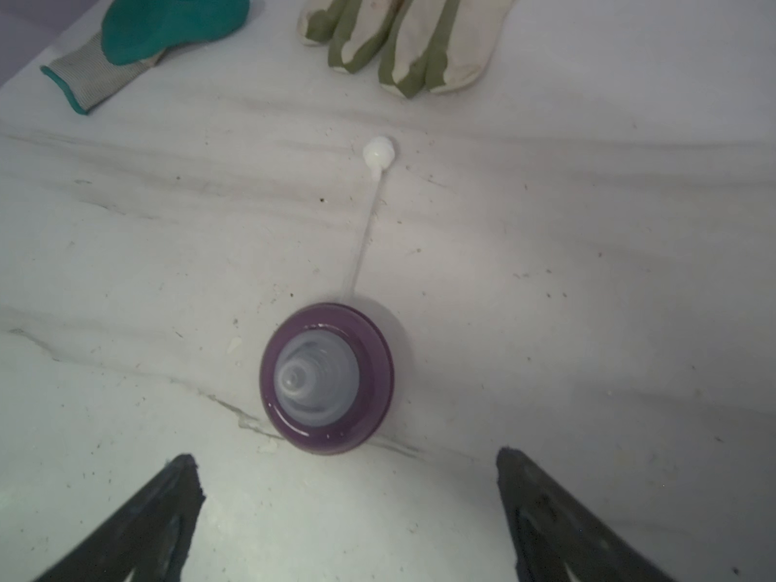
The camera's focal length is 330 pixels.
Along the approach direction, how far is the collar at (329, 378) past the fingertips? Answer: 4.9 centimetres.
